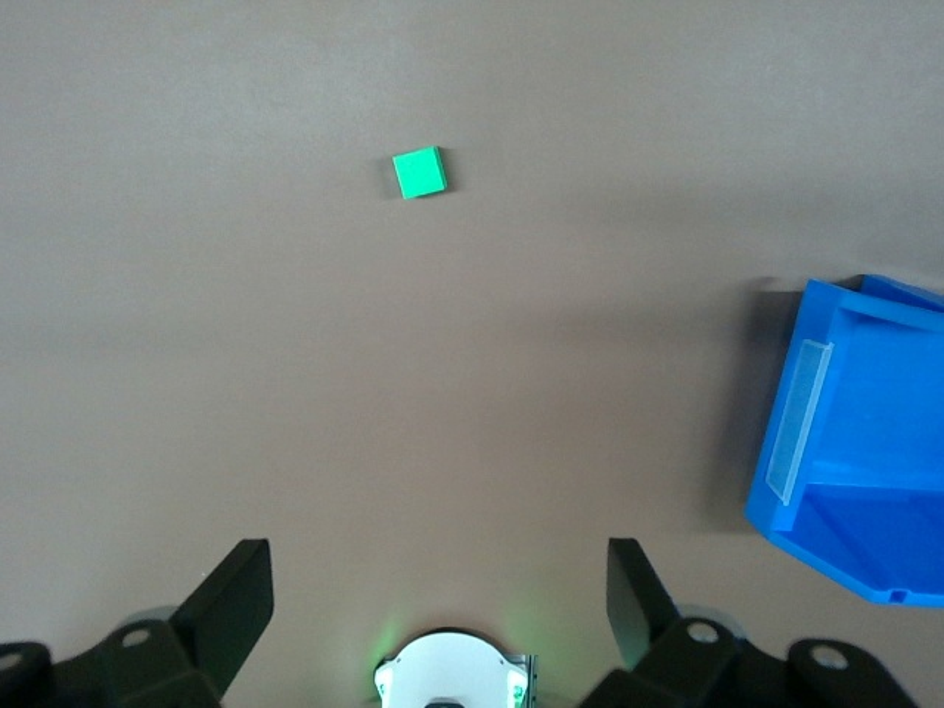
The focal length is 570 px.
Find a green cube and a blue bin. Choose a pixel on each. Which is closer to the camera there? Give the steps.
Green cube: pixel (421, 173), depth ≈ 46.1 cm
Blue bin: pixel (847, 493), depth ≈ 58.1 cm
Compare the depths: 46.1 < 58.1
Answer: green cube
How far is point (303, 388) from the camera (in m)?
0.568
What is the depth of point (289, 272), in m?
0.526
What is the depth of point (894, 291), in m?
0.467
